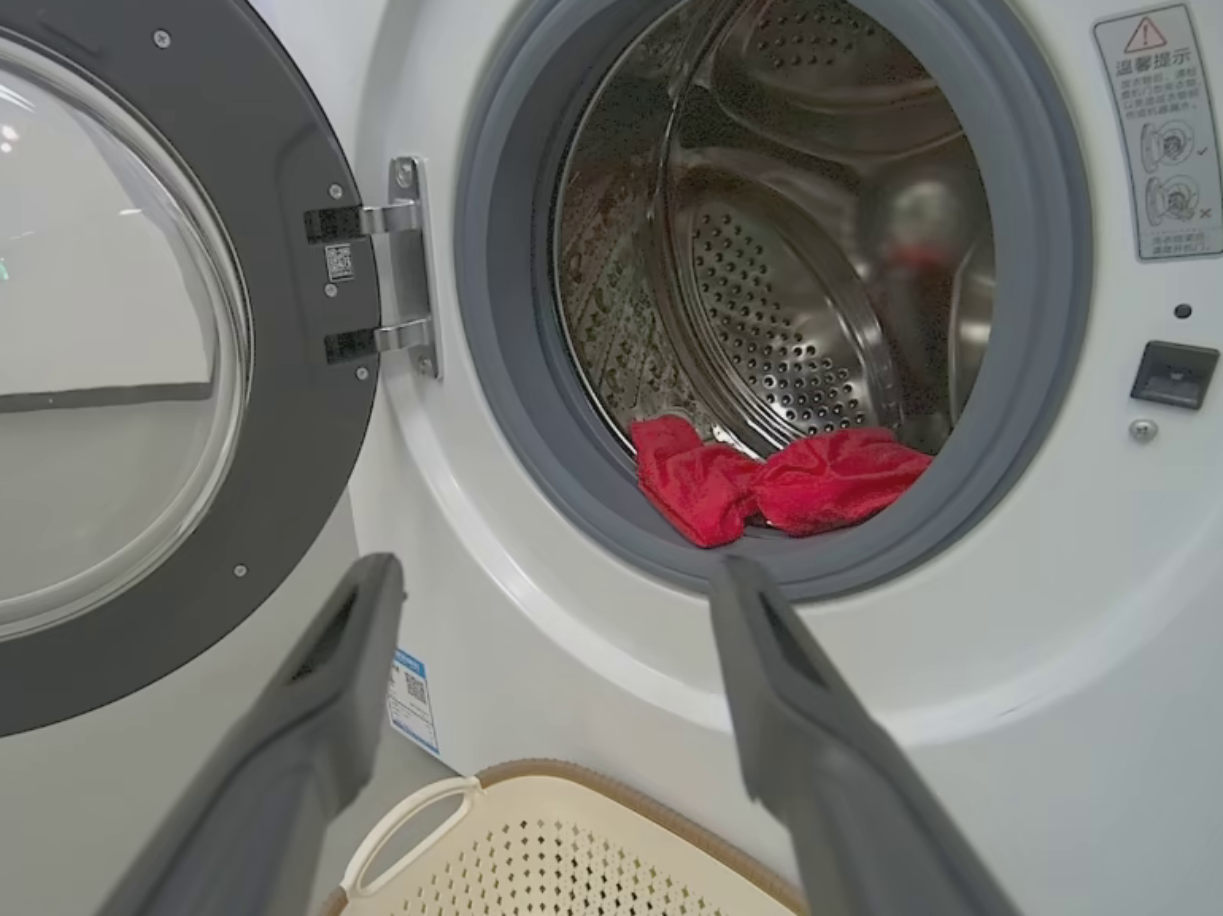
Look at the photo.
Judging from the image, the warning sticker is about 0.079 m long.
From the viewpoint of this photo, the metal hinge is 0.490 m away.
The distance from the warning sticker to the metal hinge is 0.375 m.
